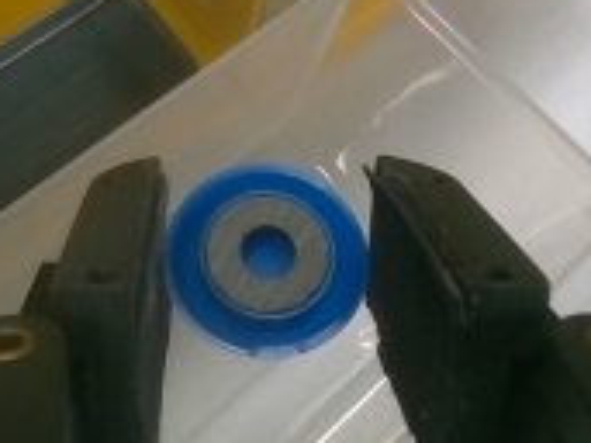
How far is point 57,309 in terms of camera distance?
7.2 cm

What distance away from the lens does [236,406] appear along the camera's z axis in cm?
21.5

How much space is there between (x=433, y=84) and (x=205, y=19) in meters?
0.087

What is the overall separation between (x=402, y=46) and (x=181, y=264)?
0.191 metres

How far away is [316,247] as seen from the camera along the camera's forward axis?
95mm

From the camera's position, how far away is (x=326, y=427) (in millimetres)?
218

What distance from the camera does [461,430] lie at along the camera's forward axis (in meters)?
0.078

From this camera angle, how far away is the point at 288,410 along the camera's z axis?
0.218 m

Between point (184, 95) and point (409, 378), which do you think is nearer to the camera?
point (409, 378)

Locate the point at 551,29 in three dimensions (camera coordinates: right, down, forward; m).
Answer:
(0.091, -0.069, 0.279)

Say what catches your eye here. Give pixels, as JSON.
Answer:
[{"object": "pulled-out clear drawer", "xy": [430, 129]}, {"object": "blue ring magnet", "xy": [267, 261]}]

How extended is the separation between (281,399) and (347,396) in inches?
0.75

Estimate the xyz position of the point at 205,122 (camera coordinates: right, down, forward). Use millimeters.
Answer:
(-27, -30, 222)

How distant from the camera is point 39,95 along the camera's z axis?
0.726ft

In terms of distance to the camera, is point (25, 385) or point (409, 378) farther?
point (409, 378)

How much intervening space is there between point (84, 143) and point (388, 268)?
15.2cm

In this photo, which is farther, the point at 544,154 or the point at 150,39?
the point at 544,154

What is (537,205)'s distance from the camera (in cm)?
25.4
